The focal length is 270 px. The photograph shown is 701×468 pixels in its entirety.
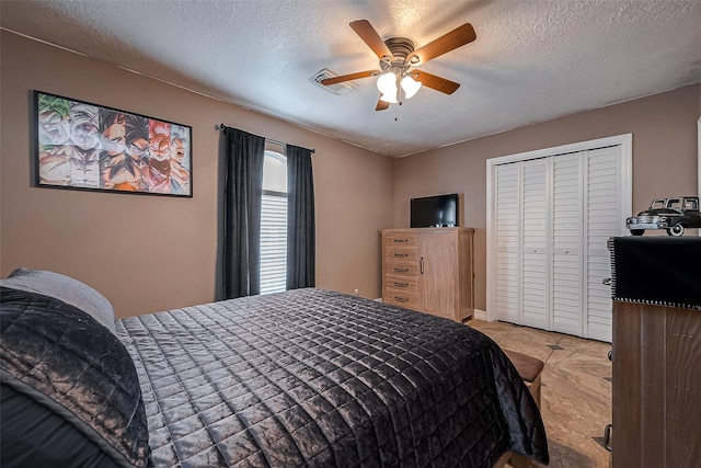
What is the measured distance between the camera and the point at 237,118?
9.82ft

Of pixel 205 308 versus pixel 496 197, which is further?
pixel 496 197

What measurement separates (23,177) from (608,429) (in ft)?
13.6

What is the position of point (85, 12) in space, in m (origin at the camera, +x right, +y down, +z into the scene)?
(-1.68, -1.41, 1.73)

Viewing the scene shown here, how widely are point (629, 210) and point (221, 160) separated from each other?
427 centimetres

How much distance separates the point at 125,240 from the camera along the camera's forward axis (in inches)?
91.3

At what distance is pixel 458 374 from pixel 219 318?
1.36 meters

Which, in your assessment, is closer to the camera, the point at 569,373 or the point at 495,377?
the point at 495,377

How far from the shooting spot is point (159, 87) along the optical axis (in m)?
2.50

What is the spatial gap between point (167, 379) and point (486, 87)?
3.17 meters

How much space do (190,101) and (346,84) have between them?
1552mm

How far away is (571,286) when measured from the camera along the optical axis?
3213 mm

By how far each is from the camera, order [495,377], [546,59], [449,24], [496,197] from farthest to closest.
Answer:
[496,197] > [546,59] > [449,24] > [495,377]

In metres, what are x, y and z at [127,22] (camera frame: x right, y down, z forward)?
(-1.48, -1.40, 1.80)

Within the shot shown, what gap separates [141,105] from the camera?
7.87 ft

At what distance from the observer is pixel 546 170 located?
3393 millimetres

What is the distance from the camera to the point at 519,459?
1.36 meters

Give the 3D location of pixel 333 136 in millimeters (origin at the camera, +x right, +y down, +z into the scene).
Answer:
(-245, -1409, 3934)

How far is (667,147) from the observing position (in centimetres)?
264

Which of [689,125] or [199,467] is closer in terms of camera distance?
[199,467]

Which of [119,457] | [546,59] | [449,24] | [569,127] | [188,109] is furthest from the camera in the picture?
[569,127]

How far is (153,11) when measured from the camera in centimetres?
172

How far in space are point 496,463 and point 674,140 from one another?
341 centimetres
